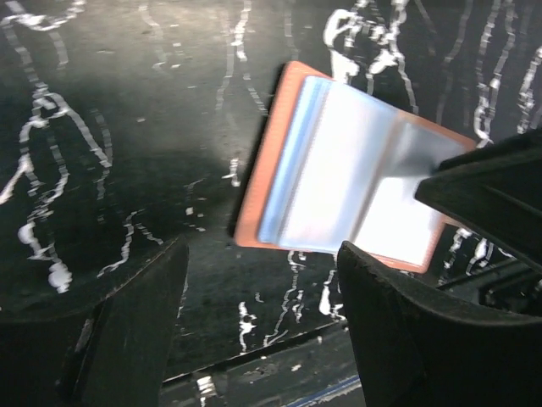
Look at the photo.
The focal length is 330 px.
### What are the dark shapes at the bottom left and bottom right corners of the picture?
They are the black fingers of a gripper.

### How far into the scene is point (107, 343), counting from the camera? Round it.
Relative to the camera, point (107, 343) sits at a depth of 0.08 m.

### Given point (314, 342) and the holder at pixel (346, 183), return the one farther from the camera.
In this photo, of point (314, 342) and the holder at pixel (346, 183), the more distant one is point (314, 342).

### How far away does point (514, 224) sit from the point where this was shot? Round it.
Point (514, 224) lies at roughly 0.17 m from the camera.

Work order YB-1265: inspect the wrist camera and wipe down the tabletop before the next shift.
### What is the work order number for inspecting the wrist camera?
YB-1265

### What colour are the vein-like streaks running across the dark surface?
White

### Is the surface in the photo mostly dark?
Yes

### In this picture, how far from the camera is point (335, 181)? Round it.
The camera sees point (335, 181) at a depth of 0.20 m.

